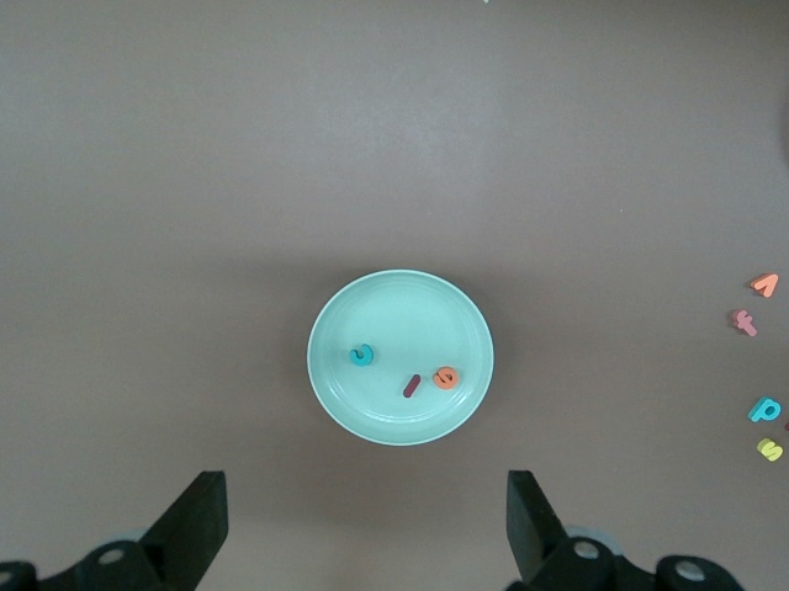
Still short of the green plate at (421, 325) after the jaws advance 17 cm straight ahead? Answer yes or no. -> yes
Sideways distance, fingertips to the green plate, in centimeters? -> right: 3.4
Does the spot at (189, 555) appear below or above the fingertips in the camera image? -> below
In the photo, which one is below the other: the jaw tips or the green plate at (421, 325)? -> the jaw tips
